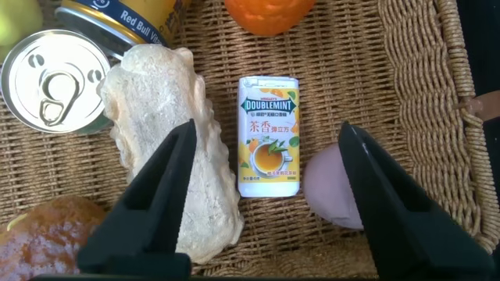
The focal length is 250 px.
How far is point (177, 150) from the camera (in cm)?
9.7
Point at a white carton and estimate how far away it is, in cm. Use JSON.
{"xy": [269, 134], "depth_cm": 16.4}
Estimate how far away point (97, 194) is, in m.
0.194
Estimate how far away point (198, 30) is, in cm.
20.6
